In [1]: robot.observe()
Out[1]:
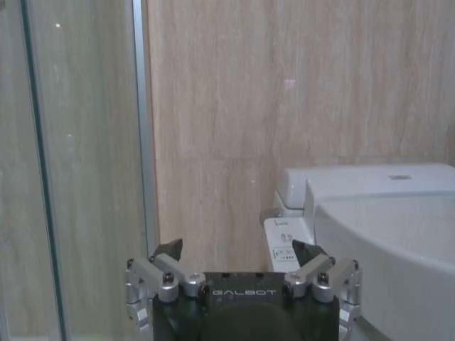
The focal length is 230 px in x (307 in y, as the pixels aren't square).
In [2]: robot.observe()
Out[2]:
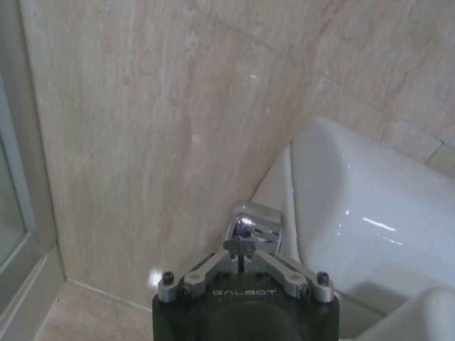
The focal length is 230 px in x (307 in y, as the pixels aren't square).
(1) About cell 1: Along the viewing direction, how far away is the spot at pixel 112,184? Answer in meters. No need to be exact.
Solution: 0.73
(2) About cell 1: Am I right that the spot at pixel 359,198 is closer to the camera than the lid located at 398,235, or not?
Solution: no
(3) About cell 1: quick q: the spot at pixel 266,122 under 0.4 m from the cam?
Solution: no
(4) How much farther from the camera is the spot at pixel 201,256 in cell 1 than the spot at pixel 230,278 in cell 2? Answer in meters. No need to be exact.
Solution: 0.61
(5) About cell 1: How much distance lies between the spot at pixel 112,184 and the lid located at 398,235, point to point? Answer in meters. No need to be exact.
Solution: 0.73
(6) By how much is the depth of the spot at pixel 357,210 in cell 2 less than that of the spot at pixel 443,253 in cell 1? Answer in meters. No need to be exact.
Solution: 0.16
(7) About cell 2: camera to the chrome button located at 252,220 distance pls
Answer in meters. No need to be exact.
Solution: 0.24
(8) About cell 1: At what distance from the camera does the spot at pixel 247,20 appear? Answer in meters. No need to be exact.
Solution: 0.68
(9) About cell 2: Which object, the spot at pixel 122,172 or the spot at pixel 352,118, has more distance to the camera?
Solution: spot at pixel 122,172
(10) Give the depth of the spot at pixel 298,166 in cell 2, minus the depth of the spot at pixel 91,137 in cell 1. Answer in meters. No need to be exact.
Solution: -0.46
